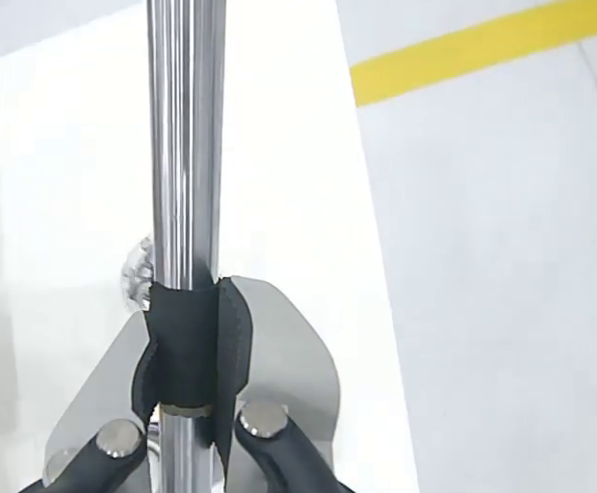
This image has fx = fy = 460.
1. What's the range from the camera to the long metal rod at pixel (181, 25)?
The camera is 0.086 metres from the long metal rod at pixel (181, 25).
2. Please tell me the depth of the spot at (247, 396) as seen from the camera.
I'd say 0.087 metres.
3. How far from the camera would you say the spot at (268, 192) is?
Depth: 0.326 metres.
